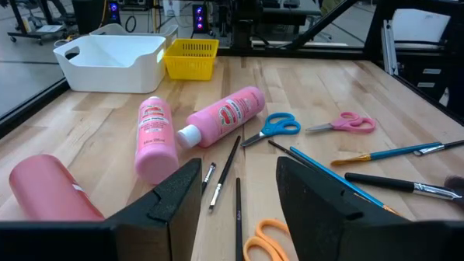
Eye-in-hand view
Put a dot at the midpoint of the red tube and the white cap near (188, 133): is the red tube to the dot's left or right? left
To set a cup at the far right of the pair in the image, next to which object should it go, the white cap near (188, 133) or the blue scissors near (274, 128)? the blue scissors
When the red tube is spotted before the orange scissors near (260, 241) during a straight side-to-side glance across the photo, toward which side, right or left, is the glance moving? right
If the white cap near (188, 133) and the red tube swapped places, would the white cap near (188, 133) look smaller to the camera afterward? no
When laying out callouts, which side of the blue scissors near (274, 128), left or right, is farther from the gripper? right
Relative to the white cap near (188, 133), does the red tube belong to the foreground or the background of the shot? the foreground
